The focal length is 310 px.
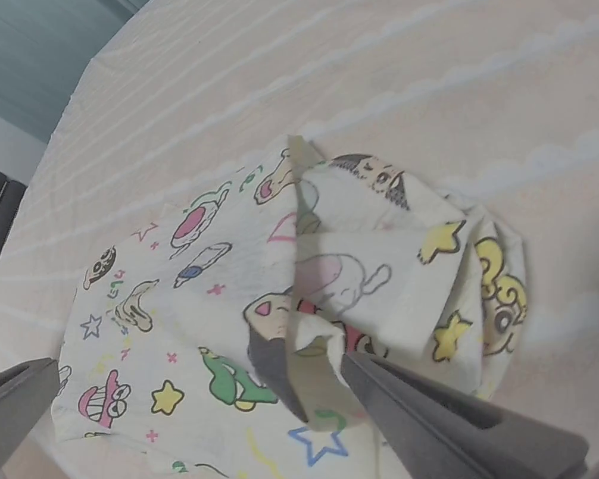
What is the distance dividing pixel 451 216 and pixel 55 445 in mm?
421

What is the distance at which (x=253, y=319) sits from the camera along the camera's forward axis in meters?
0.131

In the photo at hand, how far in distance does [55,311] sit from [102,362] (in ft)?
0.800

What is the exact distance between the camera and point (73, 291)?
0.334 meters

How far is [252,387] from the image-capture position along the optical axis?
0.483ft

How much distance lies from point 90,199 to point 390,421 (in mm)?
513

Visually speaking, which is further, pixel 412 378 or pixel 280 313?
pixel 280 313

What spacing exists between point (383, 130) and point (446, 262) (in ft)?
0.370

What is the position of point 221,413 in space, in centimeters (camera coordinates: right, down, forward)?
(-3.5, 9.2, 14.8)

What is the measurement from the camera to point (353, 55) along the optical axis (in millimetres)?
245

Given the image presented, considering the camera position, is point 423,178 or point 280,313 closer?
point 280,313

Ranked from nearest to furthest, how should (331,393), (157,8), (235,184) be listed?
(331,393) → (235,184) → (157,8)

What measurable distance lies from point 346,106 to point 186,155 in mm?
182

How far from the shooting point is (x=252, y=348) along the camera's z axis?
0.124 meters

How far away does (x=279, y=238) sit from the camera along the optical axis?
0.506 feet

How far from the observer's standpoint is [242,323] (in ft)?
0.433

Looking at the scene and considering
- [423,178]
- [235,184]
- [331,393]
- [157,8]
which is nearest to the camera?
[331,393]

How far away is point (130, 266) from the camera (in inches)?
8.40

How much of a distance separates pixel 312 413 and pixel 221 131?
0.269 m

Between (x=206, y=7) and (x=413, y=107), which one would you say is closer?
(x=413, y=107)

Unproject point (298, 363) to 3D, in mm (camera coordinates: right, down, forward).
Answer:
(1, 51, 127)

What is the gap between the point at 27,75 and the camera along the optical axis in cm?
130.4

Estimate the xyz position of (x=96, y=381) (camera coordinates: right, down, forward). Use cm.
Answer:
(-14.1, 11.1, 18.3)
